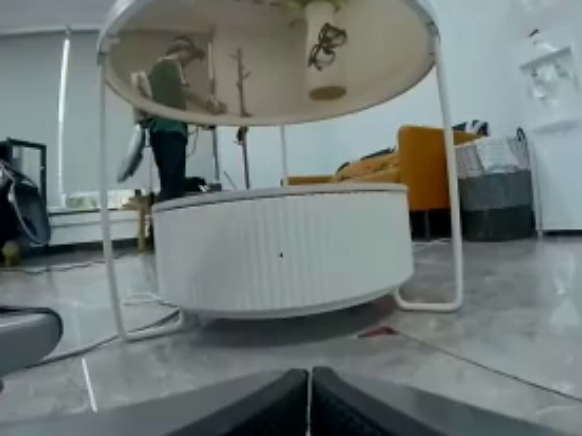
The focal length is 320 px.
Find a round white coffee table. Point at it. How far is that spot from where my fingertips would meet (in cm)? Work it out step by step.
Where the fingertips would meet: at (291, 369), depth ≈ 10.7 cm
Round white coffee table: at (281, 249), depth ≈ 36.4 cm
Ahead = object depth - fingertip depth = 36.4 - 10.7 = 25.7 cm
Right of the fingertips ≈ -2.7 cm
Down from the fingertips ≈ -1.8 cm
Total distance = √(ahead² + right² + down²) = √(25.7² + (-2.7)² + (-1.8)²) = 25.9 cm
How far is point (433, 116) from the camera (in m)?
2.016
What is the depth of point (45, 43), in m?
2.774
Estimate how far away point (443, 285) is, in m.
0.619
